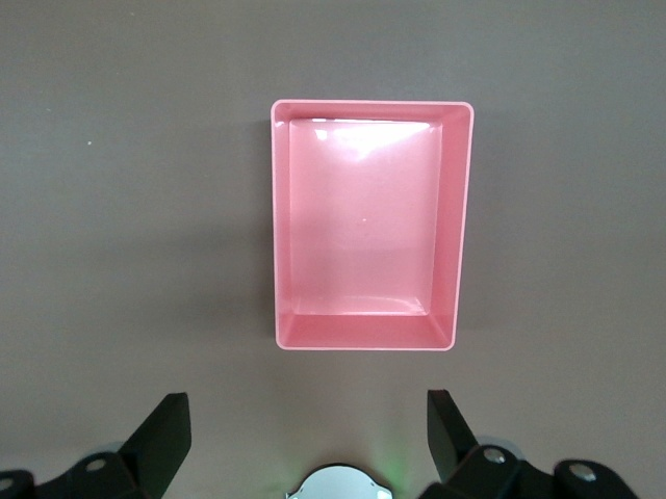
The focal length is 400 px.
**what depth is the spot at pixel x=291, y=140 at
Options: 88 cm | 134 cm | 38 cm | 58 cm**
58 cm

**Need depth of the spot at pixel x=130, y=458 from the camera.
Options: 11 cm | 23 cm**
11 cm

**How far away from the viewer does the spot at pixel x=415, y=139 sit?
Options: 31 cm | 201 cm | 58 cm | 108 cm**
58 cm

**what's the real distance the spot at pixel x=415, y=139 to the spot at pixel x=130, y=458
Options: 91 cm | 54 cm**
54 cm

